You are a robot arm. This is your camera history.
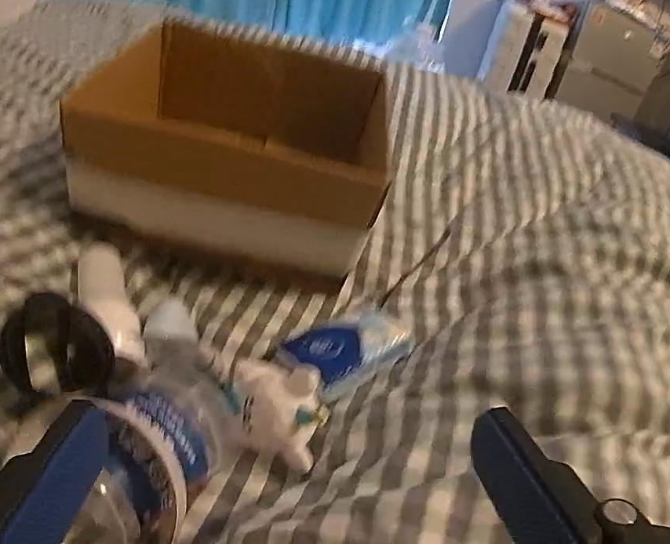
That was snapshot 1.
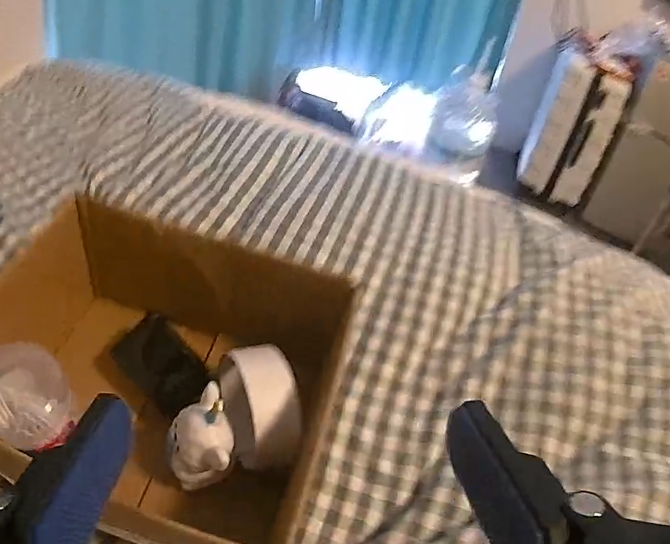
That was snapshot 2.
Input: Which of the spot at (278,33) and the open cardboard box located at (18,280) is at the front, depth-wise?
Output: That would be the open cardboard box located at (18,280).
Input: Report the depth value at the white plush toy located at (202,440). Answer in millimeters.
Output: Depth: 268 mm.
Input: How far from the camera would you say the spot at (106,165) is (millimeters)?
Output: I'd estimate 505 mm.
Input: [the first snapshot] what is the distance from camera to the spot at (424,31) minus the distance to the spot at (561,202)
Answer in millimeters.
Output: About 1257 mm further away.
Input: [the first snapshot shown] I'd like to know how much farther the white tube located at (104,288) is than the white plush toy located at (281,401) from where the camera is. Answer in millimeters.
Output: About 47 mm.
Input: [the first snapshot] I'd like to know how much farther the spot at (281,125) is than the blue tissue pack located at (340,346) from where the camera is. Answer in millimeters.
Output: I'd say 165 mm.
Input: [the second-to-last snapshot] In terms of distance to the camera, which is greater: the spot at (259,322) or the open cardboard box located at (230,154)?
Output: The spot at (259,322) is the farther one.
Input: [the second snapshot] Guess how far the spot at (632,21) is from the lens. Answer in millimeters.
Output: About 1603 mm from the camera.
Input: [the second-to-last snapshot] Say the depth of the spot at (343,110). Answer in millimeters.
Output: I'd estimate 441 mm.
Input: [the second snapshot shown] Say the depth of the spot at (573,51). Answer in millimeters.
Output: The depth is 1584 mm.
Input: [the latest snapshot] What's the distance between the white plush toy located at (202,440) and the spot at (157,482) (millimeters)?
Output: roughly 65 mm
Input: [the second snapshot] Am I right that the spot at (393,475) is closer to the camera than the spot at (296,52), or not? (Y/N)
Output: Y
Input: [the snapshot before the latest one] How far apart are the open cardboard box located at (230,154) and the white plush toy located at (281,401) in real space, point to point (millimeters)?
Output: It comes to 144 mm.
